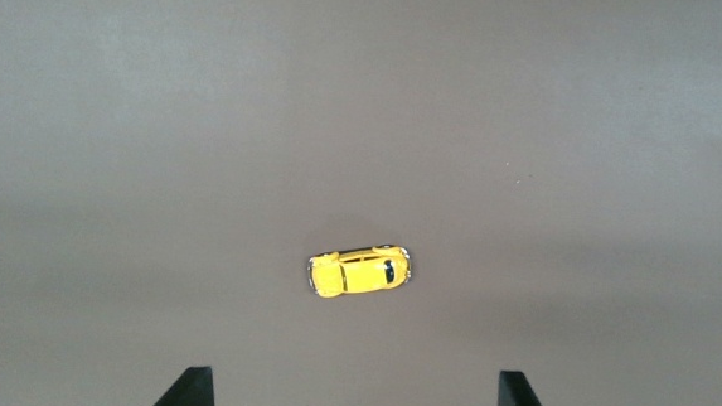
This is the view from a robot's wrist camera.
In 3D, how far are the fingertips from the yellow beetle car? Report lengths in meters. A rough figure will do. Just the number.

0.36

